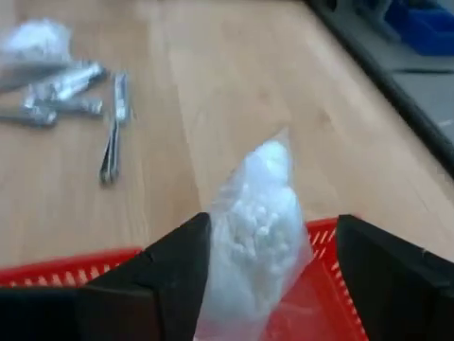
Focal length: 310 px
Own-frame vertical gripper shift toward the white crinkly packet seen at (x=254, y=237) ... Down.
